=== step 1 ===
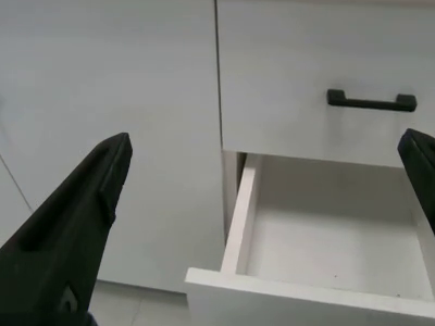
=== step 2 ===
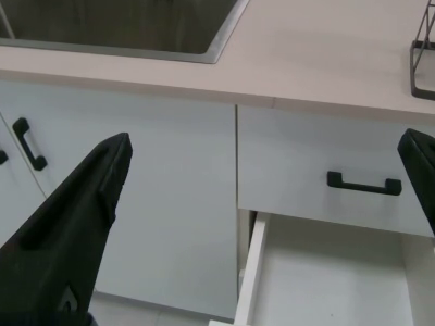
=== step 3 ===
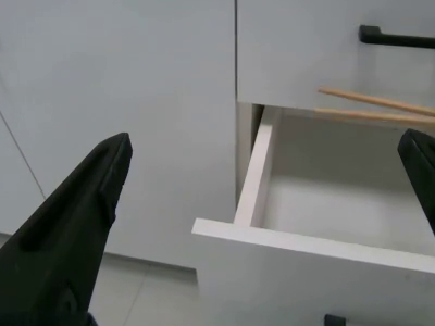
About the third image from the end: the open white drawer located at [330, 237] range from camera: 59 centimeters
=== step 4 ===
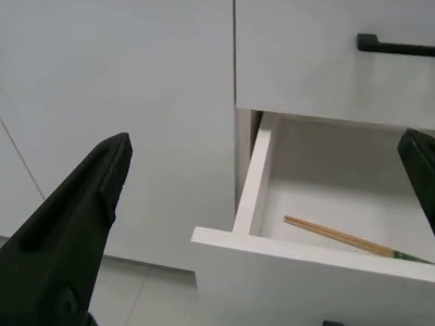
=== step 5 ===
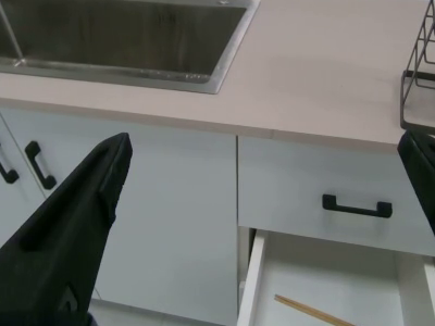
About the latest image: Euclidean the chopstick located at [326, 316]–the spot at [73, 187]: 69 centimeters
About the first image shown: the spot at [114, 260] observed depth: 75 centimeters
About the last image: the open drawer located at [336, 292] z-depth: 71 centimeters
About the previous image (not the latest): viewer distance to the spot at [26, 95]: 53 centimeters
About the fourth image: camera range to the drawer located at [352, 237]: 51 centimeters
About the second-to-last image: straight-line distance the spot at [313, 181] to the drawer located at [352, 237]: 12 centimeters
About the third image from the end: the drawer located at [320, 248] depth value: 30 centimeters
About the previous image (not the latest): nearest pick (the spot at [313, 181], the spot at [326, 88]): The spot at [326, 88]
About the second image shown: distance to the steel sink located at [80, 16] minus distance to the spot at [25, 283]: 83 centimeters
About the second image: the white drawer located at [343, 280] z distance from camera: 68 centimeters
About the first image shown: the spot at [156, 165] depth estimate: 56 centimeters
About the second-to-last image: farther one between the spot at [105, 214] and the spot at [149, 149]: The spot at [149, 149]
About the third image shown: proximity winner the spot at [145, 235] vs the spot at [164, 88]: The spot at [164, 88]
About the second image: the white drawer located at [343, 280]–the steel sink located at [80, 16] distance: 86 centimeters
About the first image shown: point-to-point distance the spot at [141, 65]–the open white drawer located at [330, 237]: 41 centimeters
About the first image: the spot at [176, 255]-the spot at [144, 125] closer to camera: The spot at [144, 125]
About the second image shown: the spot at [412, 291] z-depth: 63 centimeters
